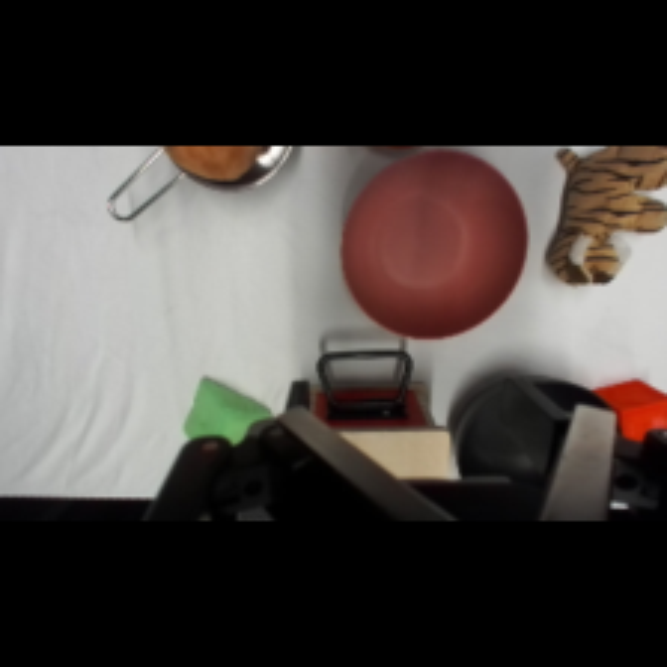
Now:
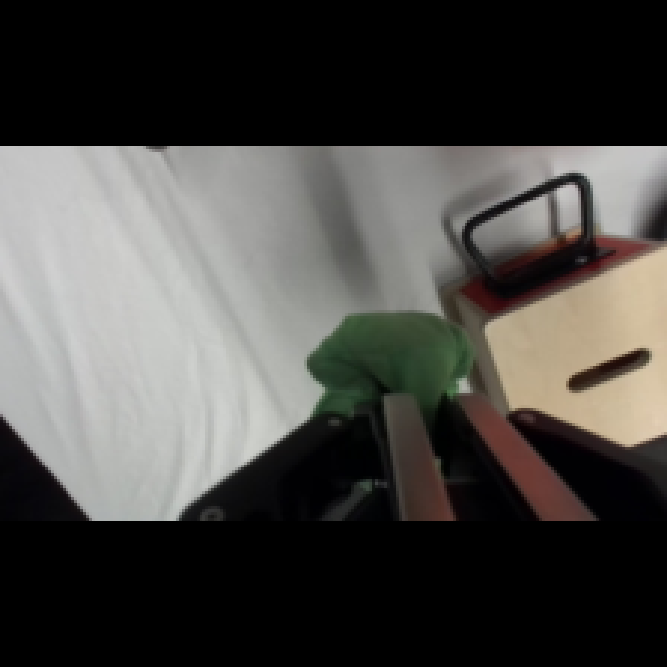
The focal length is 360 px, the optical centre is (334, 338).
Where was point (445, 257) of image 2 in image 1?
[311, 367]
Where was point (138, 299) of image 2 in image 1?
[71, 302]
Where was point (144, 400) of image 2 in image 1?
[44, 378]
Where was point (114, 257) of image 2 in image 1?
[65, 266]
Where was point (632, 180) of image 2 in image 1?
[459, 367]
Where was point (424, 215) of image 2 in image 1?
[308, 331]
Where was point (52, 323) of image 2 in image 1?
out of view
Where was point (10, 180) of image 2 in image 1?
[7, 182]
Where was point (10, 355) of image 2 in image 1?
out of view
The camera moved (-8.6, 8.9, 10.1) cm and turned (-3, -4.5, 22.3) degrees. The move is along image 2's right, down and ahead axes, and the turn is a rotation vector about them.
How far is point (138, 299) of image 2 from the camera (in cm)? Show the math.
Same point in image 1: (71, 302)
Lens distortion: small
With the camera's turn undone = (71, 302) rotated by (3, 4.5, -22.3) degrees = (114, 378)
Parallax in y = 378 - 299 = 79 px
Pixels from centre = 378 - 338 = 40 px
Depth = (focal length × move down - pixels from centre × move ahead) / parallax = (360 × 8.9 - 40 × 10.1) / 79 = (3204 - 404) / 79 = 2800 / 79 = 35.4 cm
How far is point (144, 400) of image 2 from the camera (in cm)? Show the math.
Same point in image 1: (44, 378)
Lens distortion: small
With the camera's turn undone = (44, 378) rotated by (3, 4.5, -22.3) degrees = (120, 453)
Parallax in y = 453 - 400 = 53 px
Pixels from centre = 453 - 338 = 115 px
Depth = (focal length × move down - pixels from centre × move ahead) / parallax = (360 × 8.9 - 115 × 10.1) / 53 = (3204 - 1161.5) / 53 = 2042.5 / 53 = 38.5 cm
